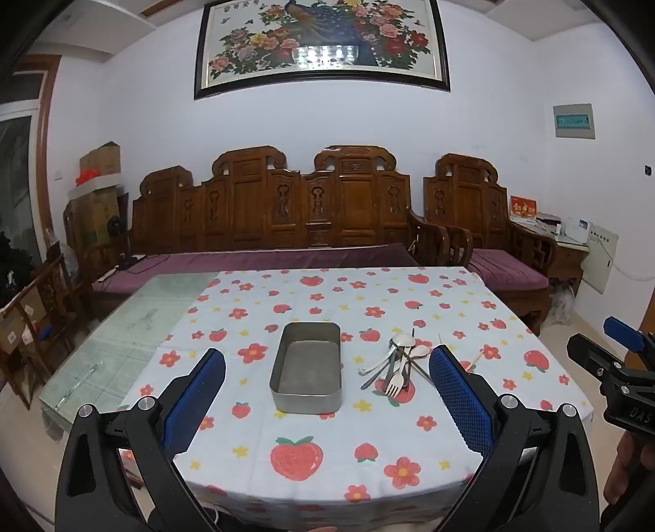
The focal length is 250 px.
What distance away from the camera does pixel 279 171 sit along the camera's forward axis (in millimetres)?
1504

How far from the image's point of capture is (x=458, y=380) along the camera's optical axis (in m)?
0.081

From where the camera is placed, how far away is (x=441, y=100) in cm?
128.4

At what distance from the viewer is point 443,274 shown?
2.972 feet

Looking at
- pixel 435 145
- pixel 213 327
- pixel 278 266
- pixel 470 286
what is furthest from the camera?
pixel 435 145

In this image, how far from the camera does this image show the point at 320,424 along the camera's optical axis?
37.1cm

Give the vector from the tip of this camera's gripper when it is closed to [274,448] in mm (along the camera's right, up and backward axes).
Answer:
(-83, -232, -192)

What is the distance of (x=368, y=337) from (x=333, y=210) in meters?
1.114

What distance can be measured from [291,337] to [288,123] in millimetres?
1429

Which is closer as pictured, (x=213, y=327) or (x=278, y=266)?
(x=213, y=327)

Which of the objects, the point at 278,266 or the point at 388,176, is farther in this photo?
the point at 388,176

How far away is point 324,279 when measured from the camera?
0.888 m

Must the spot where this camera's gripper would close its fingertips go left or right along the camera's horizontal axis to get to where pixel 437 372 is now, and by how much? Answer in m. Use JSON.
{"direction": "right", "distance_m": 0.050}

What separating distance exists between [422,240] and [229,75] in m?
1.700

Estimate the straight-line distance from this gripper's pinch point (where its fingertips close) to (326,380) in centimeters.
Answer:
37.0

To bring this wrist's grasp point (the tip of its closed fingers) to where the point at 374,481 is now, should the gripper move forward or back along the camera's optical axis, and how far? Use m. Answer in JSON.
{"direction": "forward", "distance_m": 0.137}

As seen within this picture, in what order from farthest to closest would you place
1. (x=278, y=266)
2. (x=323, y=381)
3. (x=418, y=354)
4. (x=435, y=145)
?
(x=435, y=145) → (x=278, y=266) → (x=418, y=354) → (x=323, y=381)

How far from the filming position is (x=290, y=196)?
5.033 ft

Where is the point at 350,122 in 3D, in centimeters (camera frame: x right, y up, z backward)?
(15.2, 100.7, -139.6)

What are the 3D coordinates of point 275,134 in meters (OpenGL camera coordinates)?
(-0.339, 0.945, -1.431)

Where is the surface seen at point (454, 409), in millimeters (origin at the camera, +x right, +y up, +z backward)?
(51, -52, -82)

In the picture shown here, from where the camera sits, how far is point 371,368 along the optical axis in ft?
1.611

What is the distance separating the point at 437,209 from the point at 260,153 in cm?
122.0

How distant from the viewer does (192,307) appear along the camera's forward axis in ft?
2.372

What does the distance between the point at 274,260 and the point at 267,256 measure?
3.53 inches

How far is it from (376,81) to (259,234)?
4.292 feet
